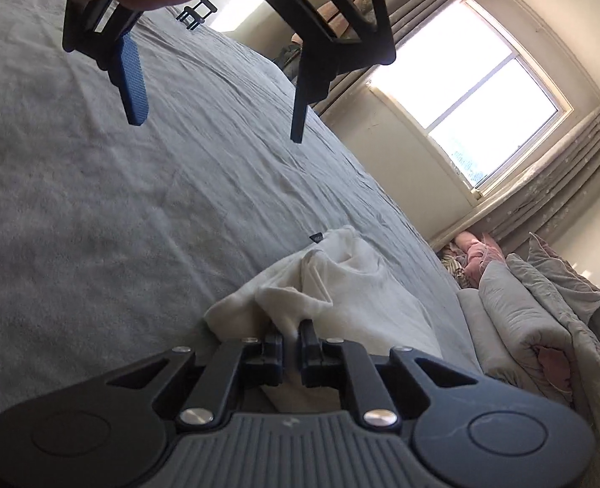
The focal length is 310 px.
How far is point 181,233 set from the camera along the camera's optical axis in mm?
174

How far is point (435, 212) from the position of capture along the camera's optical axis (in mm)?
2335

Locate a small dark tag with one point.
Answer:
(317, 237)

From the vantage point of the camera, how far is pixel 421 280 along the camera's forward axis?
2.280 feet

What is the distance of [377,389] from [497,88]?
297.0 centimetres

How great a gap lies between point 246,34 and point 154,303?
250.0cm

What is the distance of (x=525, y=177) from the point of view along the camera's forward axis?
1.91m

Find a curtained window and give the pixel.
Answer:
[475,110]

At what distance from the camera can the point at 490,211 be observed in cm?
203.7

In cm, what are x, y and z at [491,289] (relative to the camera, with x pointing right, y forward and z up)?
(64.2, 90.3, -14.8)

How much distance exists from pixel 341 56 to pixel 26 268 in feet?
0.51

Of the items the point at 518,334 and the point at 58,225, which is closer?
the point at 58,225

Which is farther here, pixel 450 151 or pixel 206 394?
pixel 450 151

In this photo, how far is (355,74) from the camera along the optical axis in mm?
2224

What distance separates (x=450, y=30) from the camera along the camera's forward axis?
2023 millimetres

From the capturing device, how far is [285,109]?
85.6 cm

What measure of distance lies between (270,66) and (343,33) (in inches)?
47.75

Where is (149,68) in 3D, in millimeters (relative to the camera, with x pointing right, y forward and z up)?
(-179, 304, 214)

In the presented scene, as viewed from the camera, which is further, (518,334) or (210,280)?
(518,334)

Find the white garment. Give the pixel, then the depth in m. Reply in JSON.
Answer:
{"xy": [340, 278], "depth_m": 0.179}
